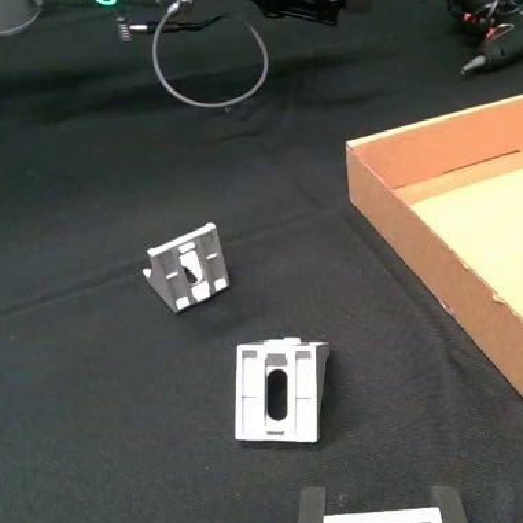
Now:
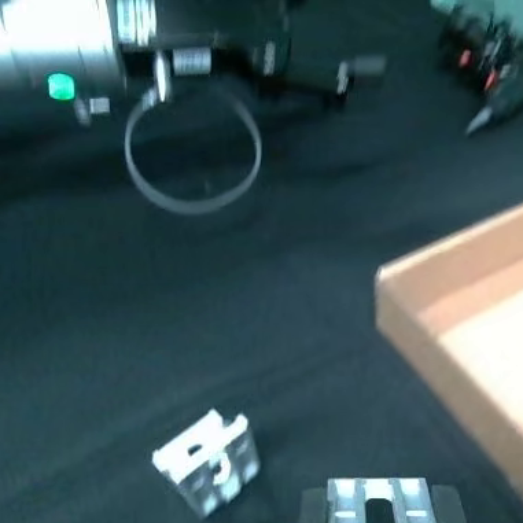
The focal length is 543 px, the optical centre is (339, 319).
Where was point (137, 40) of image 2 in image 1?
out of view
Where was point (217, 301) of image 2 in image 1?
[218, 182]
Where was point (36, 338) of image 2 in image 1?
[67, 202]
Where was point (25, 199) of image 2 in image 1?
[75, 116]
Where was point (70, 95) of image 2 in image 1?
[112, 1]
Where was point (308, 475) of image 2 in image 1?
[269, 293]
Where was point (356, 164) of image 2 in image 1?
[357, 96]
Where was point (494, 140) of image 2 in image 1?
[486, 81]
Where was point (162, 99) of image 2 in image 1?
[183, 7]
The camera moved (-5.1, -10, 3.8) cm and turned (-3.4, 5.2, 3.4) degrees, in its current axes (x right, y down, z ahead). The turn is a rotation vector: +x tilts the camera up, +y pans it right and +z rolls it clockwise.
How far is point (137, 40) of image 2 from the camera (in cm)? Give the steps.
In image 1: out of view, so can't triangulate
Estimated depth ≈ 29.0 cm
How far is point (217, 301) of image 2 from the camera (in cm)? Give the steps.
In image 1: (218, 182)
Lens distortion: small
Corrected for the turn = (218, 182) rotated by (3.4, -5.2, -3.4) degrees = (153, 152)
Parallax in y = 152 − 301 = -149 px
Pixels from centre = 152 − 319 = -167 px
Depth = (focal length × move down − pixels from centre × move ahead) / parallax = (543 × (-10) − (-167) × 3.8) / (-149) = (-5430 − (-634.6)) / (-149) = -4795.4 / (-149) = 32.2 cm
